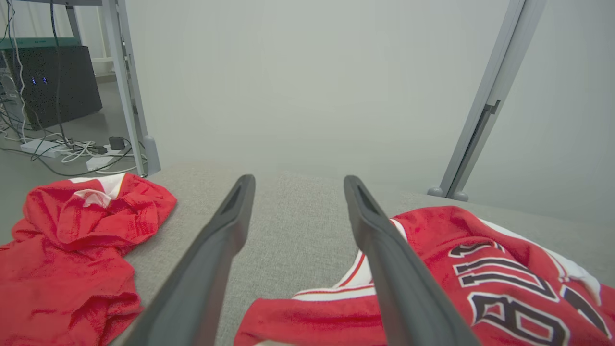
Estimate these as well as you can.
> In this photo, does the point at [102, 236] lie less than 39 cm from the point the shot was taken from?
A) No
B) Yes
B)
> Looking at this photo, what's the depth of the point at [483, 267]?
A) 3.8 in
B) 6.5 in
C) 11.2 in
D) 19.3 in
B)
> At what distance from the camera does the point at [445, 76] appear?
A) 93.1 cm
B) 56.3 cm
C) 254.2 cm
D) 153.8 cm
B)
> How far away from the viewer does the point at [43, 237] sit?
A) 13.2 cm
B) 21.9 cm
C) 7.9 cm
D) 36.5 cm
B)
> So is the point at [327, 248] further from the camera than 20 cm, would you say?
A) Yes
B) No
A)
